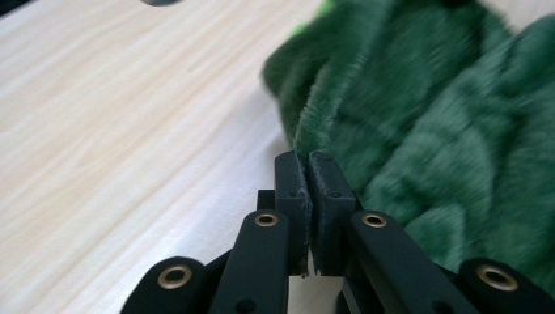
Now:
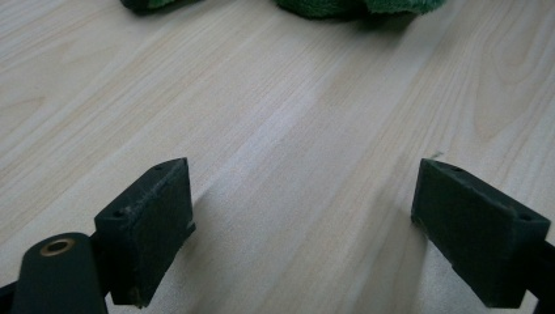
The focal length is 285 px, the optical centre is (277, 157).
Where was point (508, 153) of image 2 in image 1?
out of view
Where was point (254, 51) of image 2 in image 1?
out of view
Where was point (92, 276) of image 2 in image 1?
on the gripper
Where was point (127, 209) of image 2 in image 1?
on the gripper
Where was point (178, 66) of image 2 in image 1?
out of view
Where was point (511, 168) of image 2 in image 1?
out of view
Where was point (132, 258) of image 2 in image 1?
on the gripper
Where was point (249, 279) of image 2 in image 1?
out of view
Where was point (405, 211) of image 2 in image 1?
out of view
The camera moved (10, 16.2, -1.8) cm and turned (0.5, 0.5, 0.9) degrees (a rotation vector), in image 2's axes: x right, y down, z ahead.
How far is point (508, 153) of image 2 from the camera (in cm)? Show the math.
In image 1: out of view, so can't triangulate
Depth ≈ 11.6 cm
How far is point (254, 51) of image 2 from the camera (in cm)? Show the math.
In image 1: out of view, so can't triangulate
Depth ≈ 14.3 cm
